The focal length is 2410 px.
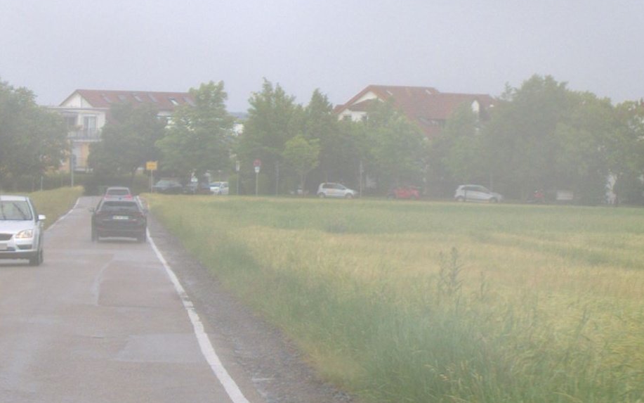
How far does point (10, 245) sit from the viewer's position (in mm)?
50349

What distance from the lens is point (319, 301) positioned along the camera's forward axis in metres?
26.9

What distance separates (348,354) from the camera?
21.4 metres

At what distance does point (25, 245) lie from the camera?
165ft

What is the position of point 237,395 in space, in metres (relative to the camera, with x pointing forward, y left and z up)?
(18.28, 0.65, -1.46)

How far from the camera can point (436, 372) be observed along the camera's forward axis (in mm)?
15540

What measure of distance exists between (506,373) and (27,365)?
23.9 feet

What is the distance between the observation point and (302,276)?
32.8m

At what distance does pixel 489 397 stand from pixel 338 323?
10.1 m

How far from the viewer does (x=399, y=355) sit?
658 inches

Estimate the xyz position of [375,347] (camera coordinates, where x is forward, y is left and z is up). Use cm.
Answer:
(2008, -44, -120)

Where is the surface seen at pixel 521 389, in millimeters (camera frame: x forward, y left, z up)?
(14616, -1206, -1132)

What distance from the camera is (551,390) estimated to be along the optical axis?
12255 millimetres

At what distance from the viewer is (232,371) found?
20567 millimetres
